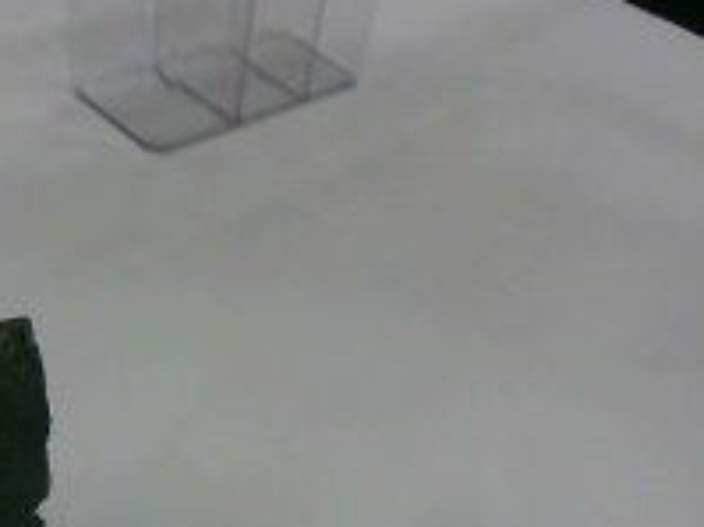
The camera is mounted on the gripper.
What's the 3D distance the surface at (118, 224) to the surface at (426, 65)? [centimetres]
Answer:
21.5 cm
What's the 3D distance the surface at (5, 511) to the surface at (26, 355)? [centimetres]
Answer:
1.5 cm
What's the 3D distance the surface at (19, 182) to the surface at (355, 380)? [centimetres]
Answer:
14.2 cm
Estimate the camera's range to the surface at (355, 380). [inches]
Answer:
9.4 in
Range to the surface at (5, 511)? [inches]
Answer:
2.9 in
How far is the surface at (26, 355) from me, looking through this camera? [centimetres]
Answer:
7.6 cm
